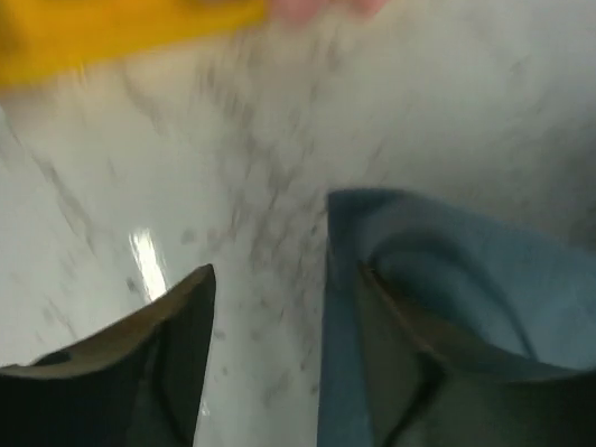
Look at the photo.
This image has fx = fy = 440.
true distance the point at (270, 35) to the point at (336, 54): 0.06 metres
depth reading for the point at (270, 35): 0.38 metres
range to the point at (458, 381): 0.06 metres
